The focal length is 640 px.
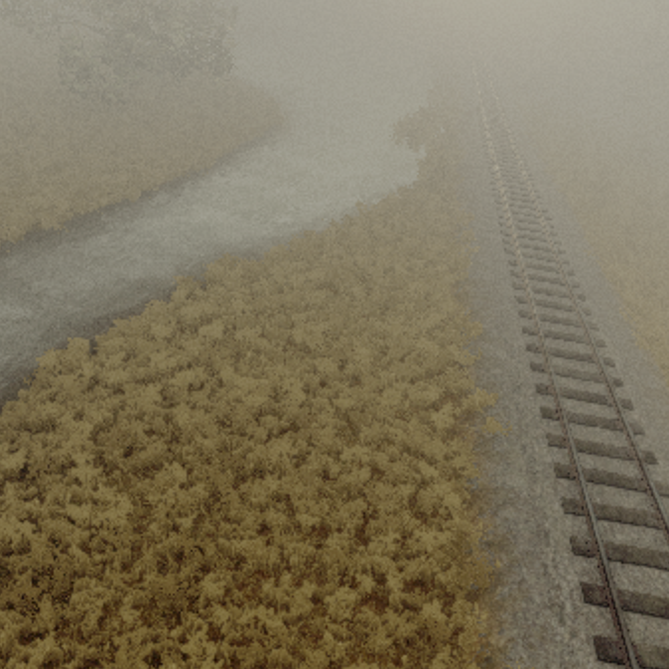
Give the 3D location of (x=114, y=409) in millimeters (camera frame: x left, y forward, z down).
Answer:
(4857, 14947, 1566)

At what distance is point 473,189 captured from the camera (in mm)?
30625

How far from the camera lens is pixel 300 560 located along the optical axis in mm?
11886

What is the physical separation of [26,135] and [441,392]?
23.1 metres

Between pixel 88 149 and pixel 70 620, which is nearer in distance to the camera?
pixel 70 620

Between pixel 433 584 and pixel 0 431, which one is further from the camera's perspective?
pixel 0 431

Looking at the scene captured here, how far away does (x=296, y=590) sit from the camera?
442 inches

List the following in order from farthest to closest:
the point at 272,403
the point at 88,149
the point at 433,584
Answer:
the point at 88,149 > the point at 272,403 > the point at 433,584

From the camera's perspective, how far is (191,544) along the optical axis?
1145 centimetres

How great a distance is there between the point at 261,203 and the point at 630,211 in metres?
19.0

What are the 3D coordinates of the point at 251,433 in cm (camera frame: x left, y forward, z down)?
(176, 1439, 205)

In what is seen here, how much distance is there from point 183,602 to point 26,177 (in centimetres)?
1995

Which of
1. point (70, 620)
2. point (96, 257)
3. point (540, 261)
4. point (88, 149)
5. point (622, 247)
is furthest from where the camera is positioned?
point (88, 149)

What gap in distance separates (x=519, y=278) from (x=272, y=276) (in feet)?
28.1

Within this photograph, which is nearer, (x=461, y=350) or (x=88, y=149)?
(x=461, y=350)

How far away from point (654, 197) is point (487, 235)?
14.7 meters

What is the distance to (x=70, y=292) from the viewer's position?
63.2 feet

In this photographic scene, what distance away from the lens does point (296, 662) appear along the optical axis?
1023 centimetres

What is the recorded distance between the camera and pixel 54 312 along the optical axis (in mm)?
18278

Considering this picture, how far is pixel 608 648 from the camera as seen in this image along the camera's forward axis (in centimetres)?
1045
